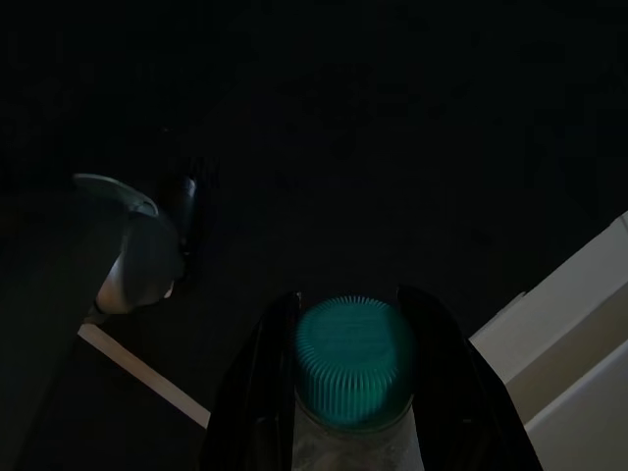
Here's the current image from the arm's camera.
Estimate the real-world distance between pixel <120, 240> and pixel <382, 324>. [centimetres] 23.5 centimetres
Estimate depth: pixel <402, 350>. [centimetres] 8.3 centimetres
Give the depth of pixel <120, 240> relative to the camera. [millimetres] 270 millimetres
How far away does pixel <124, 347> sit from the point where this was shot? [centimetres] 66.6 centimetres
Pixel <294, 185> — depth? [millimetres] 641 millimetres
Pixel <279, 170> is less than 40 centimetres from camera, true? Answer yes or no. No
